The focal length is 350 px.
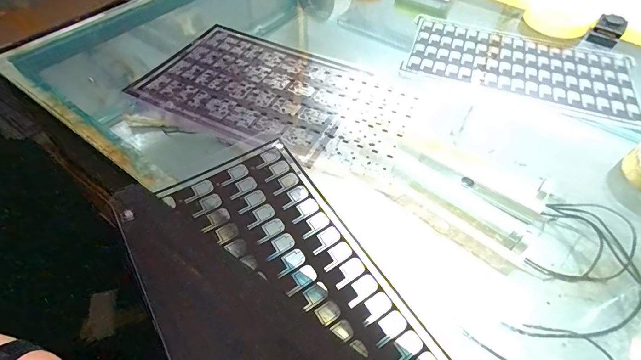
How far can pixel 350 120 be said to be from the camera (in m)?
0.392

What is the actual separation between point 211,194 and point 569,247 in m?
0.501

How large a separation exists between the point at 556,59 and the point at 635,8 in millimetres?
191

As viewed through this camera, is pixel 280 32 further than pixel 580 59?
Yes

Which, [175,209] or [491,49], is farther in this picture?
[491,49]

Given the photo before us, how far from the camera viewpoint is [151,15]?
56.6cm

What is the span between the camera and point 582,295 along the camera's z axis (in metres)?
0.453

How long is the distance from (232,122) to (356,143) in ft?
0.457

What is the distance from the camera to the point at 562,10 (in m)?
0.561

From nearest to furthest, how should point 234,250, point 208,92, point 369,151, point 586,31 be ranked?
point 234,250
point 369,151
point 208,92
point 586,31

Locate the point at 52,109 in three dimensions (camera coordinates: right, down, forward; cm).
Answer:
(-30.2, -8.0, 39.0)

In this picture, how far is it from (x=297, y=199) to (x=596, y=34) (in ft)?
1.810

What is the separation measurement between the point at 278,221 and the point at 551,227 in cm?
44.1

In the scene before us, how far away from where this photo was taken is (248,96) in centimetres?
41.3

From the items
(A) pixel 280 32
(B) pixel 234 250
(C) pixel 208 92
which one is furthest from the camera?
(A) pixel 280 32

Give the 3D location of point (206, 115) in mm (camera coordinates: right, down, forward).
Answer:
(-128, -72, 389)

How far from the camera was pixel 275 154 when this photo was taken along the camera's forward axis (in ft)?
1.105

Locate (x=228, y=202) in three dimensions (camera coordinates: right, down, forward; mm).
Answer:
(-82, 20, 307)

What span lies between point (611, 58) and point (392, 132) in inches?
14.81

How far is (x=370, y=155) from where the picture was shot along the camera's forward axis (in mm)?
359

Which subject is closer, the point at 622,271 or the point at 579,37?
the point at 622,271

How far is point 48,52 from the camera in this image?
1.532 ft

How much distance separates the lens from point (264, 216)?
301mm
